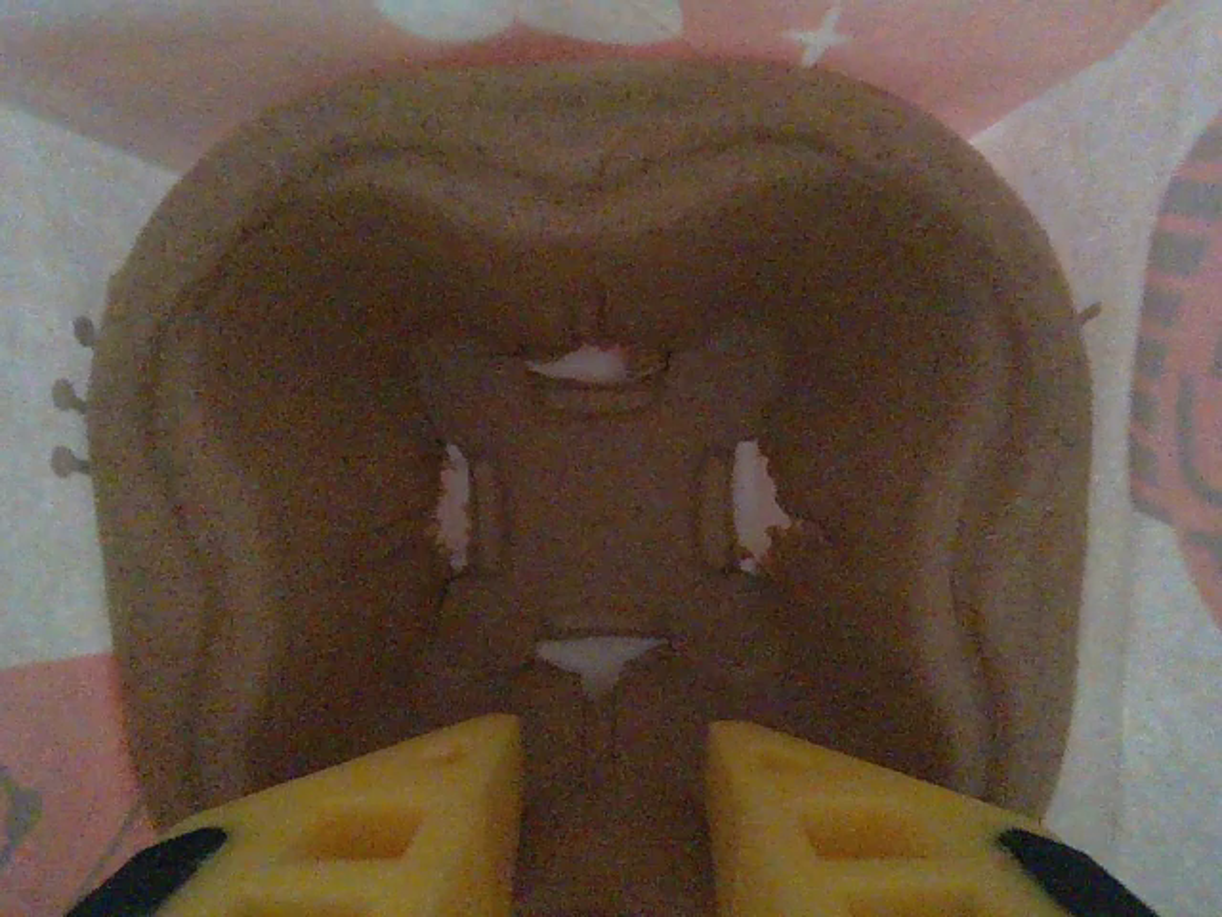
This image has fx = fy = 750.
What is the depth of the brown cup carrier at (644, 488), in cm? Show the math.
True size ~ 10.2 cm
Opposite edges: (96, 488), (1085, 488)
Size in the image = 1085 - 96 = 989 px
Distance from the camera = focal length * true size / size in the image = 750 * 10.2 / 989 = 7.7 cm
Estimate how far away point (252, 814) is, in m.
0.066
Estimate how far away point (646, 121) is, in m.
0.071
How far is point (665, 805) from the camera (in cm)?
9.8
